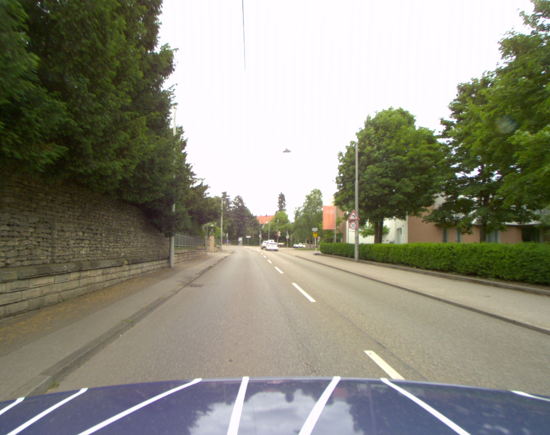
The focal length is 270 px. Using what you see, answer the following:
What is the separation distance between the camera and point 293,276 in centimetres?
1208

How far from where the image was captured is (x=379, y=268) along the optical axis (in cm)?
1663

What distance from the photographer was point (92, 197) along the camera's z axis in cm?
644

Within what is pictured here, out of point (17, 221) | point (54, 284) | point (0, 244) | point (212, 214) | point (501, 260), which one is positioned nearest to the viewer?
point (0, 244)

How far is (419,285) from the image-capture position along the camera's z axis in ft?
35.1

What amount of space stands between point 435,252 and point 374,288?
452cm

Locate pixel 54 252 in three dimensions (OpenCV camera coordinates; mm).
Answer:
(-4904, 754, 5443)

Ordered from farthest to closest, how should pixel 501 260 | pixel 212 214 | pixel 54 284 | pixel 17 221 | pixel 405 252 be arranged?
pixel 212 214 → pixel 405 252 → pixel 501 260 → pixel 54 284 → pixel 17 221

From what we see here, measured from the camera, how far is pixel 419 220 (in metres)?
32.0

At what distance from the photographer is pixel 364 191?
870 inches

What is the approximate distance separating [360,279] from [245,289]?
6077 mm

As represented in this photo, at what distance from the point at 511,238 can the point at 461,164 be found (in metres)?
21.0

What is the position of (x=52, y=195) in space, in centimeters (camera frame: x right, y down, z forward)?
(-518, -52, 579)

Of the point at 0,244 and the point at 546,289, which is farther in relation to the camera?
the point at 546,289

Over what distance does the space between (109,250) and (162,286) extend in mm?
2057

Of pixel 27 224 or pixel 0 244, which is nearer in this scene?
pixel 0 244

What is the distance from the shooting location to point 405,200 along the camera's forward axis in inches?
763

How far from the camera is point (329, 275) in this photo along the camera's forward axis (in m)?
13.5

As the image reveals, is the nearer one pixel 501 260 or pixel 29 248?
pixel 29 248

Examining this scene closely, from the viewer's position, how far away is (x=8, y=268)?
14.0 ft

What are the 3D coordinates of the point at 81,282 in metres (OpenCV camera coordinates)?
(-4.82, 1.61, 6.08)

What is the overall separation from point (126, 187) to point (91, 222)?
5.33 ft

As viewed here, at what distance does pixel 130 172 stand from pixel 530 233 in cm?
4188
